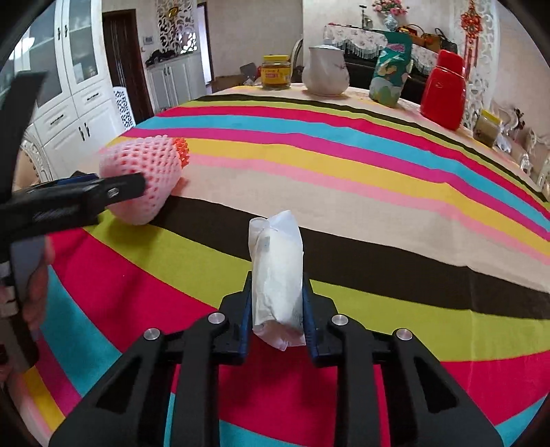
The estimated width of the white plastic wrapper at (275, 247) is 2.5cm.
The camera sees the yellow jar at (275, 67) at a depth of 47.2cm.
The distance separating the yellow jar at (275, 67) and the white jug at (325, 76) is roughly 16.0cm.
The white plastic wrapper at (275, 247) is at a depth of 10.5cm.
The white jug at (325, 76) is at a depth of 41.0cm.
